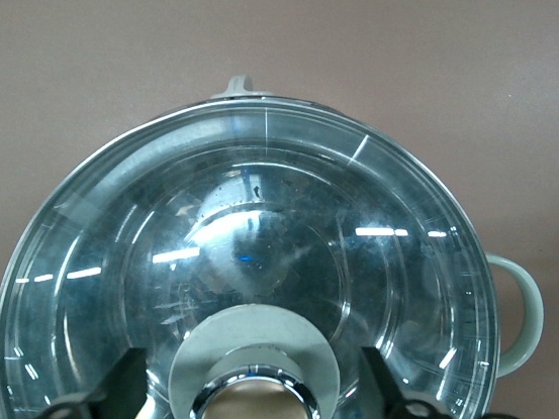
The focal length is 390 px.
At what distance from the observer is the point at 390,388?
4.69 inches

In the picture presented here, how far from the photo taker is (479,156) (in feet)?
1.07

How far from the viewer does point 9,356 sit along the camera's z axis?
0.597 feet

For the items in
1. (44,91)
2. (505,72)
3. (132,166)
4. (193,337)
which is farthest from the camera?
(505,72)

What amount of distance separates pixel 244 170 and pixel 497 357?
0.15 m

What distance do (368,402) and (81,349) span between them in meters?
0.14

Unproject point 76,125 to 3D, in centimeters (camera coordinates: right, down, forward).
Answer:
(-15.8, -6.5, 30.2)

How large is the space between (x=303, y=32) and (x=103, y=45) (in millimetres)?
156

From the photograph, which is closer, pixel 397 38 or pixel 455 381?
pixel 455 381

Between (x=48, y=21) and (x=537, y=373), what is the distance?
0.50 m

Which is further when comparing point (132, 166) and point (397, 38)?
point (397, 38)

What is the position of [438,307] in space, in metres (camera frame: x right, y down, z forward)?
(0.078, 0.048, 0.193)

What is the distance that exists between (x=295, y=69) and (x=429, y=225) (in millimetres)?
183

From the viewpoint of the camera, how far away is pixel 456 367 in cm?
19.5

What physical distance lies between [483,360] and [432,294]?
0.138 ft

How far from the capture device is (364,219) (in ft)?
0.60

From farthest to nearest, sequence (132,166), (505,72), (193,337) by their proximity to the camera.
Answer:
(505,72) > (132,166) > (193,337)

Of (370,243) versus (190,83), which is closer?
(370,243)

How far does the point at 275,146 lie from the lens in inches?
6.85

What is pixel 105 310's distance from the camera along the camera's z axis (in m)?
0.19

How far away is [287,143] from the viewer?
0.564 ft

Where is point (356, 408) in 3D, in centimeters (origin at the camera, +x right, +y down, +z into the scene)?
(3.9, 10.0, 19.6)

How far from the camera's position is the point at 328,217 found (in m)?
0.18
